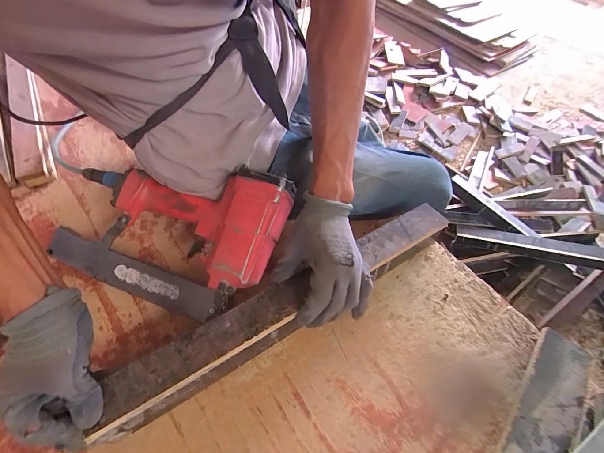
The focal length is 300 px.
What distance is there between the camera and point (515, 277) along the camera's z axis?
43.24 inches

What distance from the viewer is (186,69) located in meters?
0.320

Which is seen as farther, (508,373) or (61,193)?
(61,193)

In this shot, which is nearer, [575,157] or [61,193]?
[61,193]

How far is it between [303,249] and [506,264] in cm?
109.8

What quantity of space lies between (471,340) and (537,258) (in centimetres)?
88.0

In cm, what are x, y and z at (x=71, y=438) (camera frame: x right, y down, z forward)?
(-21.8, 20.0, 28.2)

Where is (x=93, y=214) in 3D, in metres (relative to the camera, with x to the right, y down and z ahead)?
(-0.359, -0.021, 0.515)

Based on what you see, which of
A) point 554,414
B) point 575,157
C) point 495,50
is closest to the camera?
point 554,414

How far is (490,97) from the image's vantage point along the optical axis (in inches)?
71.86

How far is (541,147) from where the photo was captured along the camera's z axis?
1.496 metres

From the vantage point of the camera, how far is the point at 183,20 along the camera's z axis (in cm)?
28.2

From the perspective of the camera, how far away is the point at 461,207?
115.9 cm

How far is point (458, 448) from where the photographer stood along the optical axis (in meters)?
0.339

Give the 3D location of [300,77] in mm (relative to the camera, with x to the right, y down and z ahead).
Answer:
(-3, -251, 501)

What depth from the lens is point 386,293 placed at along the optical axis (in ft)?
1.450

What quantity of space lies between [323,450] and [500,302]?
0.322m

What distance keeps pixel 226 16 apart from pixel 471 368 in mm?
514

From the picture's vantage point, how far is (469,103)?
5.637 ft

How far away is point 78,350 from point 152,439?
141mm

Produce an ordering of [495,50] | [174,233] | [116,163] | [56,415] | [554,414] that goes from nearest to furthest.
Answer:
1. [56,415]
2. [554,414]
3. [174,233]
4. [116,163]
5. [495,50]

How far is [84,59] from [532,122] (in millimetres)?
2096

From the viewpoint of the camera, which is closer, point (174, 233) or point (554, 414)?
point (554, 414)
